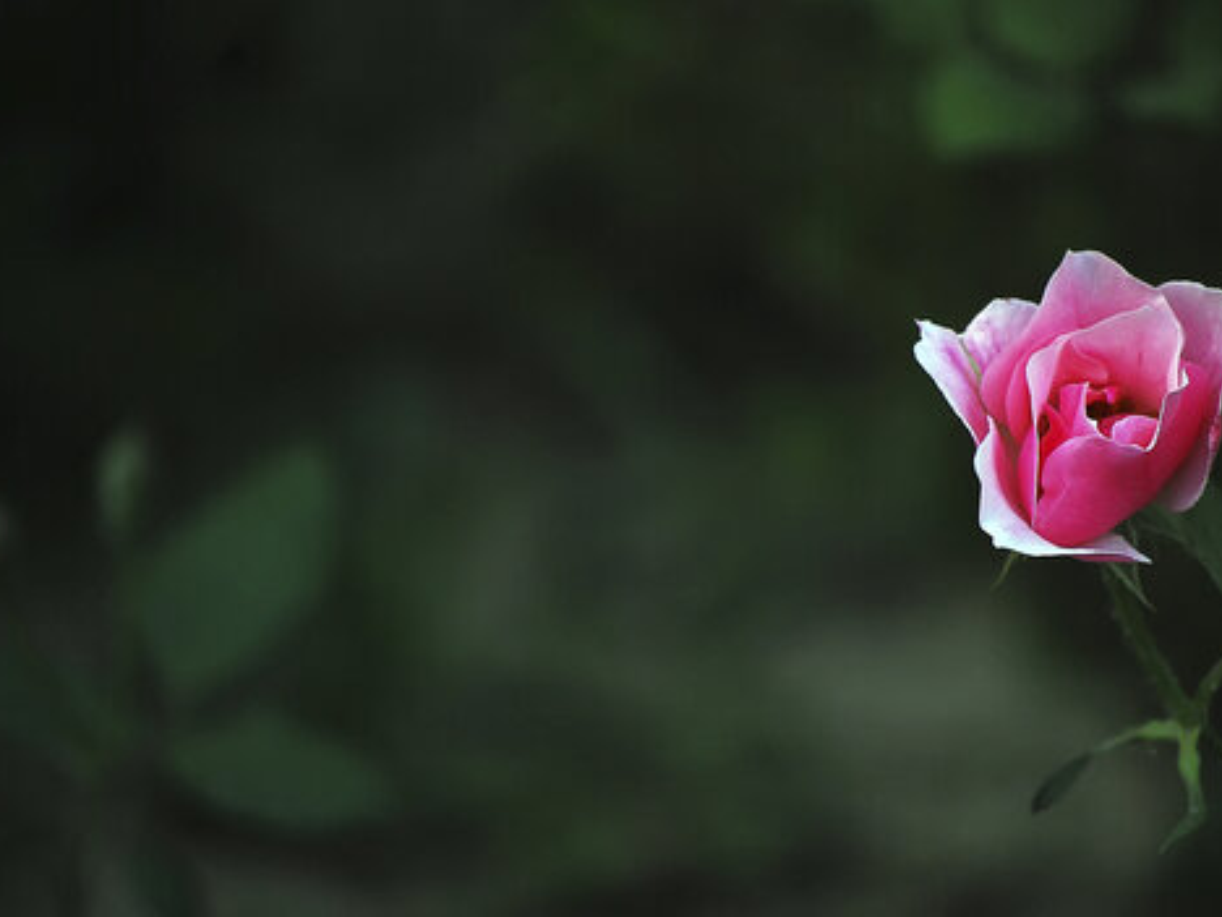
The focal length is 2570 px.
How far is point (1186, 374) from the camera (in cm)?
39.9
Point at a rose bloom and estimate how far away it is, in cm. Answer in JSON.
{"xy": [1092, 401], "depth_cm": 41.3}
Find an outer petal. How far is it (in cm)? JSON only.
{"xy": [1220, 356], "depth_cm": 40.3}
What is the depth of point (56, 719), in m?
0.598
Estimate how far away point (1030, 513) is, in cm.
40.0
